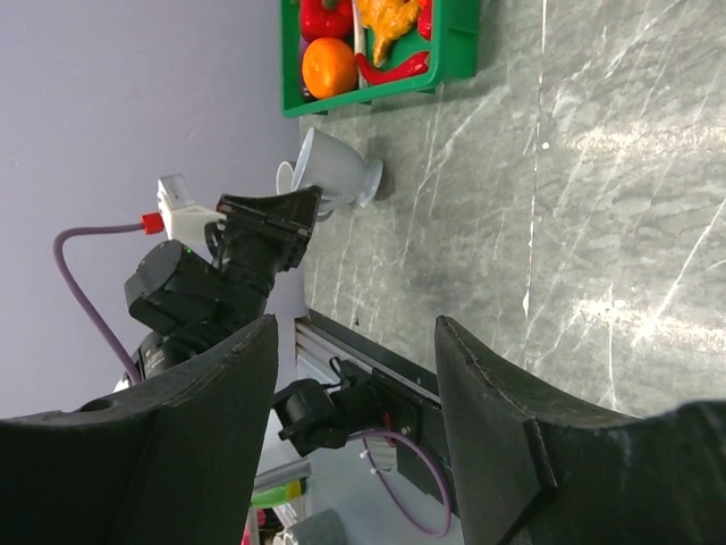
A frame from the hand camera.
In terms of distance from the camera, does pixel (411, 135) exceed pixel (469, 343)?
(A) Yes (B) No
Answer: (A) Yes
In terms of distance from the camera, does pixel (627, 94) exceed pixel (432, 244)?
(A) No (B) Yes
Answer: (A) No
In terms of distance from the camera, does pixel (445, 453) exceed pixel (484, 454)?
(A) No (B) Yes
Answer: (B) Yes
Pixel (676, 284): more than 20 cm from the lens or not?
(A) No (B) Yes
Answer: (B) Yes
